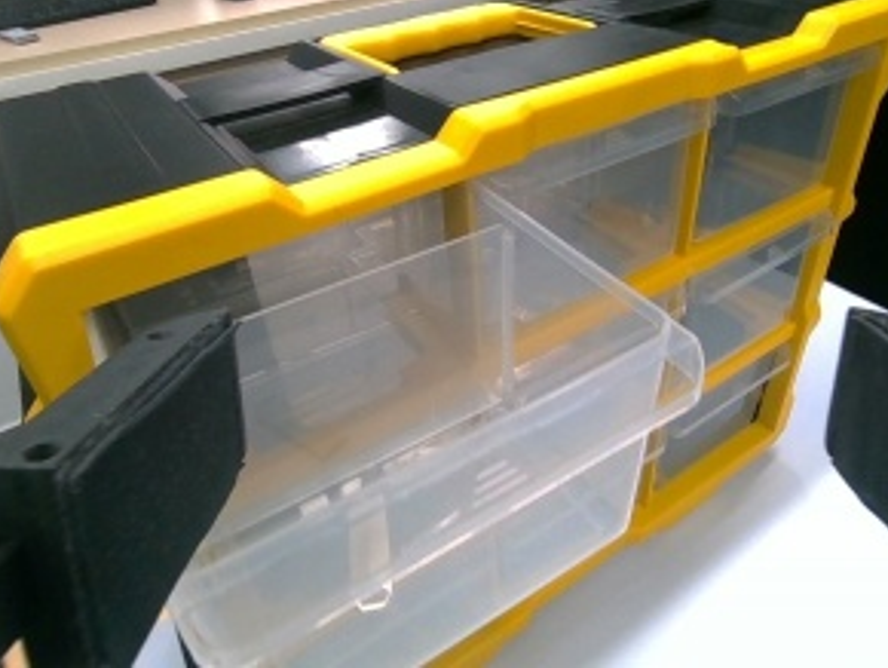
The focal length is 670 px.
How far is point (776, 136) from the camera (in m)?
0.33
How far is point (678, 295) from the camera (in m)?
0.32
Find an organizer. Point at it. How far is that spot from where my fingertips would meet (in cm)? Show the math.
Where the fingertips would meet: at (523, 344), depth ≈ 11.4 cm
Organizer: at (436, 191), depth ≈ 21.8 cm
Forward = object depth - fingertip depth = 21.8 - 11.4 = 10.4 cm
Right of the fingertips ≈ -2.0 cm
Down from the fingertips ≈ -4.3 cm
Distance = √(forward² + right² + down²) = √(10.4² + (-2.0)² + (-4.3)²) = 11.4 cm
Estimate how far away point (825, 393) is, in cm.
53.4
